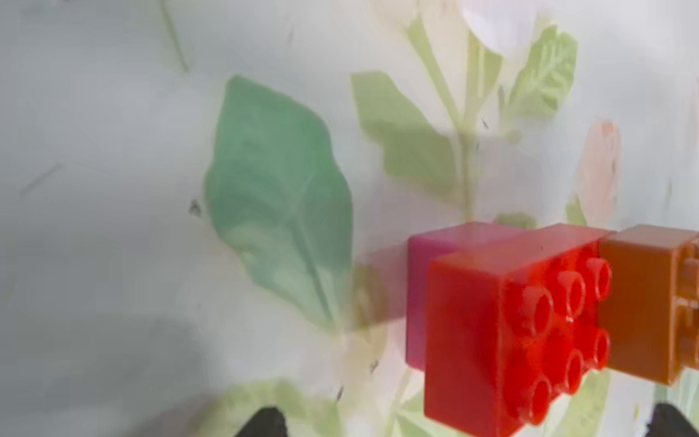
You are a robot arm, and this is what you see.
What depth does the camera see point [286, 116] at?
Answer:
Around 11.5 cm
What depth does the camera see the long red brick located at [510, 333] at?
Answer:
Around 10.8 cm
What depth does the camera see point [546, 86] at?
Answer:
Around 18.5 cm
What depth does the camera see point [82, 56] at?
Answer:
Around 9.1 cm
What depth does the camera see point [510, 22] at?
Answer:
Around 16.6 cm
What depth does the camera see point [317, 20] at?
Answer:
Around 11.7 cm
